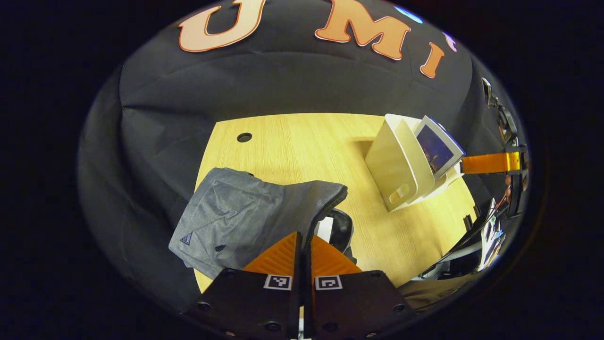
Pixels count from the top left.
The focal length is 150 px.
In camera coordinates, point (x=337, y=68) has a depth of 43 centimeters.
The camera's distance to point (x=383, y=138) is greater than its distance to the schoolbag located at (x=245, y=216) by 6 centimeters.
Comparing point (x=277, y=275) with point (x=349, y=78), the object at greater depth is point (x=349, y=78).
Point (x=211, y=141) appears at a camera distance of 52 centimeters.
Seen from the camera, point (x=195, y=126) lies at a depth of 54 centimeters.
Point (x=195, y=126) and the schoolbag located at (x=245, y=216) sit about 54 centimeters from each other.
